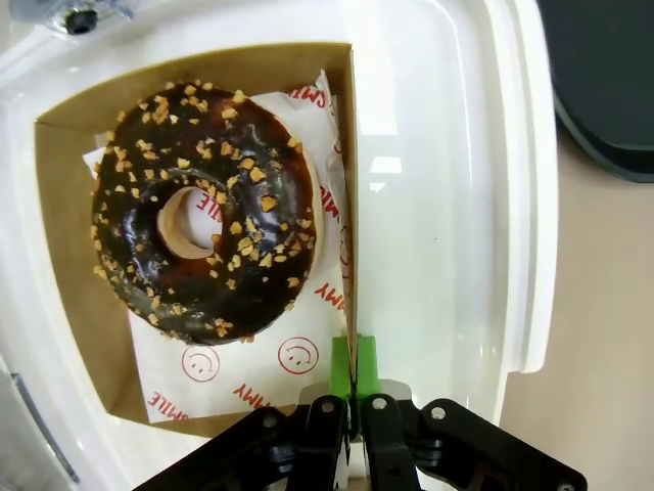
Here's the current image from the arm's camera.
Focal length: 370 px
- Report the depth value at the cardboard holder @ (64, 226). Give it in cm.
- It's about 13.0 centimeters away.
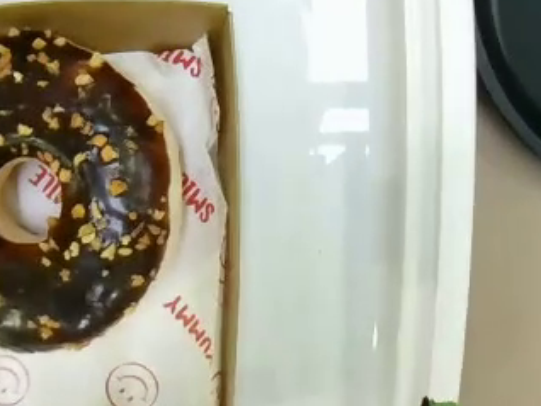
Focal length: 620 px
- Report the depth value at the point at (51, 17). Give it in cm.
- It's about 15.7 centimeters away.
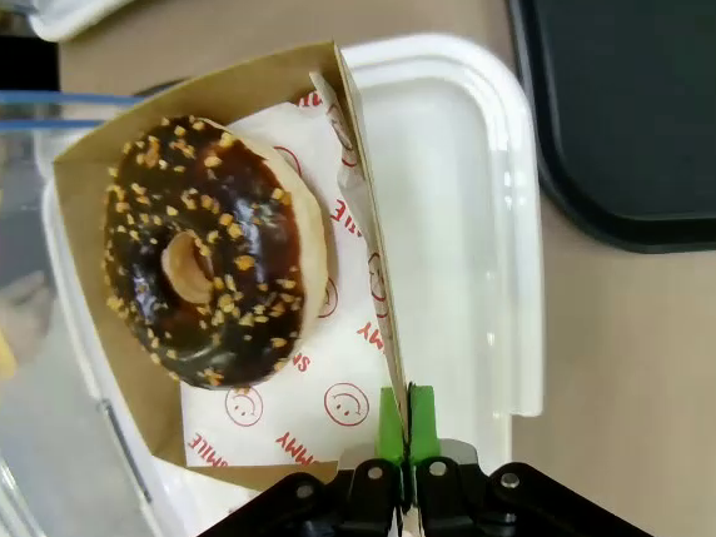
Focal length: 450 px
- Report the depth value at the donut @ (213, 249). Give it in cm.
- It's about 12.3 centimeters away.
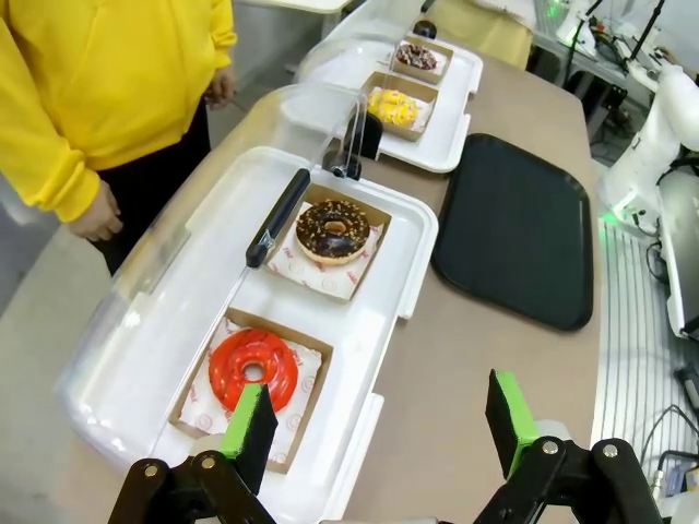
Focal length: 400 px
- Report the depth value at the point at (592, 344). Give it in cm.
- It's about 49.8 centimeters away.
